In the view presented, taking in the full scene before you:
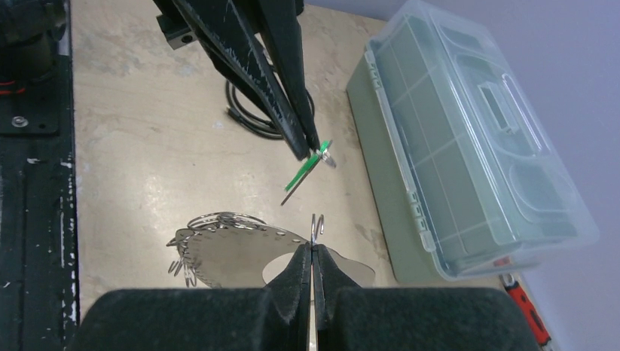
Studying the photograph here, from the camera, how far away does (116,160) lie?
0.417m

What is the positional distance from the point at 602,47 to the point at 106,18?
803mm

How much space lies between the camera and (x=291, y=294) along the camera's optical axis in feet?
0.269

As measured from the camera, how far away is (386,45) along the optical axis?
1.780ft

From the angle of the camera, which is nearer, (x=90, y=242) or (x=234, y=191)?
(x=90, y=242)

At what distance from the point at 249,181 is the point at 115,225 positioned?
0.177 m

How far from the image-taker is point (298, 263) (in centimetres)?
10.9

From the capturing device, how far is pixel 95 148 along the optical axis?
414 millimetres

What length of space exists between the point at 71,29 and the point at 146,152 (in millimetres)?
222

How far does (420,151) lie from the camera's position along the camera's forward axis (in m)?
0.455

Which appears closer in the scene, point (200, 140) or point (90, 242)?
point (90, 242)

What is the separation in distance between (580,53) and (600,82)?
63mm

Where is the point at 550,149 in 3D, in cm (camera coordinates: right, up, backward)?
(34.3, 3.7, -45.4)

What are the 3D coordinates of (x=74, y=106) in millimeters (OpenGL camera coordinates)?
(-305, 89, -427)

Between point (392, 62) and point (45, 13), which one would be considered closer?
point (45, 13)

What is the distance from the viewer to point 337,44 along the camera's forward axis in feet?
2.388

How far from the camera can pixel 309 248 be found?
12.9cm
